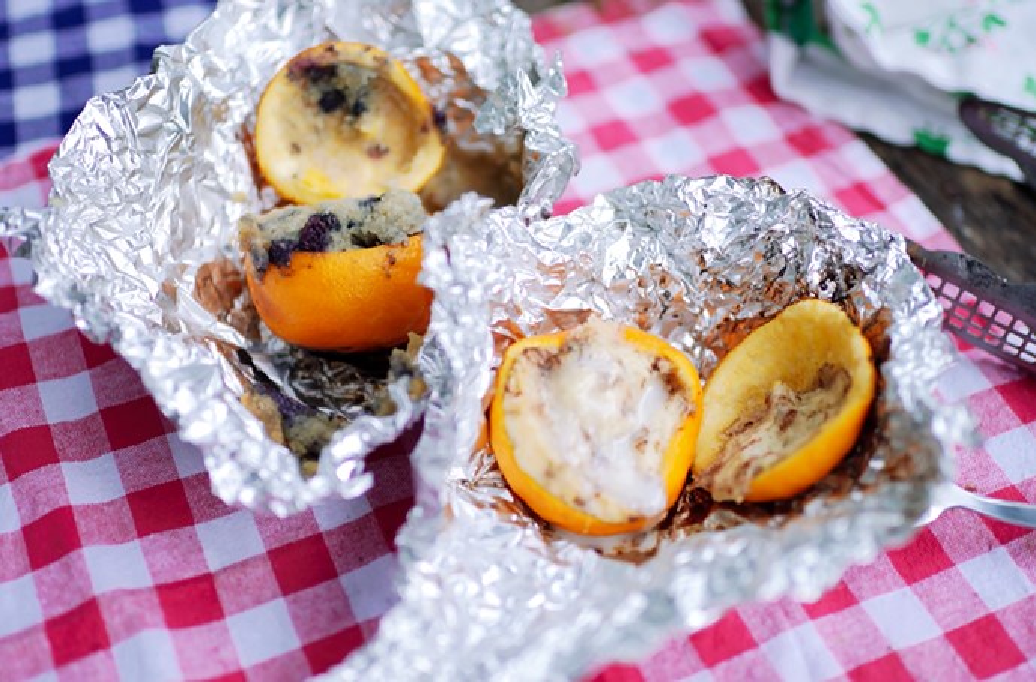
In the real scene, the orange peel cup at 542,491 and the orange citrus fruit at 596,425 are separated by 32 mm, point to point.
The camera sees the orange citrus fruit at 596,425 at a depth of 591 mm.
The image puts the orange peel cup at 542,491 at a depth of 582 mm.
